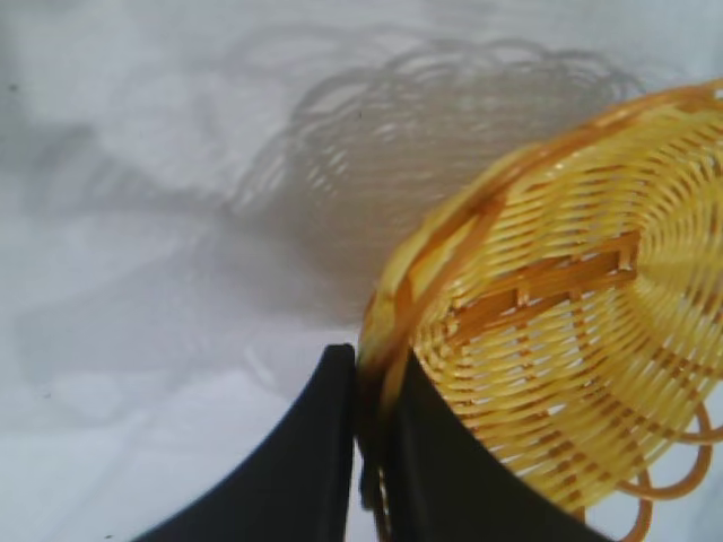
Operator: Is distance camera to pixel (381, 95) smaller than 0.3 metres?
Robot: Yes
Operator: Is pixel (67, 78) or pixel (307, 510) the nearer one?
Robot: Going with pixel (307, 510).
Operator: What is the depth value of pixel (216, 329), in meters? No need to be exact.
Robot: 0.17 metres from the camera.
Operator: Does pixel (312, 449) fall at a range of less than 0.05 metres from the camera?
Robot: No
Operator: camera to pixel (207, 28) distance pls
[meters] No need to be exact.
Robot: Its depth is about 0.15 metres.
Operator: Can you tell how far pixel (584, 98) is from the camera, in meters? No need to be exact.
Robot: Approximately 0.21 metres.
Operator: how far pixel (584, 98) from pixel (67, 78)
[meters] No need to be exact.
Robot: Somewhere around 0.16 metres.
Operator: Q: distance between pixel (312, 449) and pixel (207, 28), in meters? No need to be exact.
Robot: Estimated: 0.11 metres.
